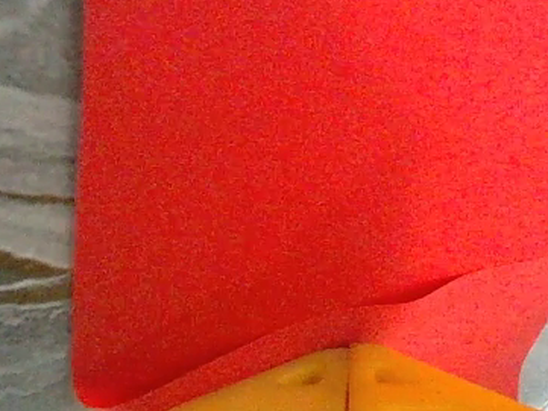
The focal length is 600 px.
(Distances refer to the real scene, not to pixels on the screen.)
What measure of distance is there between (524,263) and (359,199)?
0.05 m

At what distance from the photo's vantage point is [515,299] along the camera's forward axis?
0.379ft

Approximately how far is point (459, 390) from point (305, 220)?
0.093 ft

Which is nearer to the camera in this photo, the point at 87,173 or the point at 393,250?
the point at 87,173

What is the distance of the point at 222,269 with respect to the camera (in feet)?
0.22

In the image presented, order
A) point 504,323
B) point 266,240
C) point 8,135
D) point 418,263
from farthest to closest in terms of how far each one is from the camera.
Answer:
point 504,323 → point 418,263 → point 266,240 → point 8,135

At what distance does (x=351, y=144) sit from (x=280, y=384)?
0.03 meters

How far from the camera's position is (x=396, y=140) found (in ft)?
0.23

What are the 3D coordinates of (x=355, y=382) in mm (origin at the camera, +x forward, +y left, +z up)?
(77, -11, -22)

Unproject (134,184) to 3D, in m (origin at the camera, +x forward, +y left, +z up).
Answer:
(0.056, 0.013, 0.002)

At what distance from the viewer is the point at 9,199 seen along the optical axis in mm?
50

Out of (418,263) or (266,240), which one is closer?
(266,240)

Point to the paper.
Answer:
[357, 62]

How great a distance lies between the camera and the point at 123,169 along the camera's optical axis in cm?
5.4

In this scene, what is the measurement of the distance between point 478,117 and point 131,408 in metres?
0.06

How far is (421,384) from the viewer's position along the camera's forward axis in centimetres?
7.6

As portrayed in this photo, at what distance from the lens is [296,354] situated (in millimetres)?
86

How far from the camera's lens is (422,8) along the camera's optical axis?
0.06 metres
